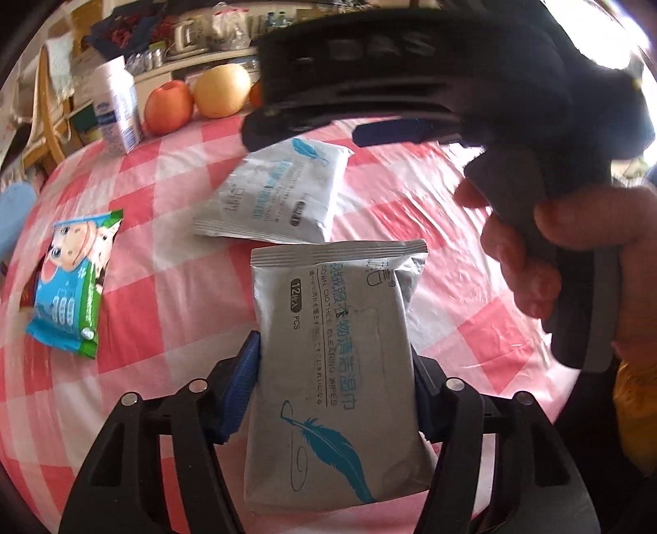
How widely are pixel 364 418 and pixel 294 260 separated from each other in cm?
8.1

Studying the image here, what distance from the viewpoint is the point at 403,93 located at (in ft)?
0.176

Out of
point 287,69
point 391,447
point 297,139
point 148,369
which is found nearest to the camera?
point 287,69

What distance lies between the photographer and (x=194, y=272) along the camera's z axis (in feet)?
0.517

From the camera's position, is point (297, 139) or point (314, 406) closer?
point (314, 406)

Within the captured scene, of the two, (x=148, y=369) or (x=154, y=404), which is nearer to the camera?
(x=154, y=404)

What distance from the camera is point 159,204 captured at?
0.189 meters

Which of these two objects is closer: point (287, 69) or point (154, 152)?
point (287, 69)

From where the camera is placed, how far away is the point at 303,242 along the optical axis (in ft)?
0.553

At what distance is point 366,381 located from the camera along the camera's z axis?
0.295 ft

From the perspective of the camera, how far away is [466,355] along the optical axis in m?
0.149

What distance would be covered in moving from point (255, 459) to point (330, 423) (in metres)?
0.034

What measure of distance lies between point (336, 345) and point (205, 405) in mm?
56

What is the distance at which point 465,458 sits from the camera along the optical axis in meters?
0.043

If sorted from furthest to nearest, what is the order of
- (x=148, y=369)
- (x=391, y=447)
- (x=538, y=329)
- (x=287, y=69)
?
1. (x=538, y=329)
2. (x=148, y=369)
3. (x=391, y=447)
4. (x=287, y=69)

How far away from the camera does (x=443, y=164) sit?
0.289 meters

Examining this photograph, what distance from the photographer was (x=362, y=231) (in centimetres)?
19.8

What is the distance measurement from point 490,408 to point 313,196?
16.6 cm

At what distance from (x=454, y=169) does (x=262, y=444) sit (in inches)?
13.74

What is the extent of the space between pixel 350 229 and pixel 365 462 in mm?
162

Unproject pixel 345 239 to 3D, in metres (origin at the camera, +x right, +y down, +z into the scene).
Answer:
(0.011, -0.024, 0.191)

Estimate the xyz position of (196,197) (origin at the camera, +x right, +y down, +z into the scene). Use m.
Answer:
(-0.121, -0.067, 0.198)

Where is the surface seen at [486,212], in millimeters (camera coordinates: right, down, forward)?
(177, -67, 242)
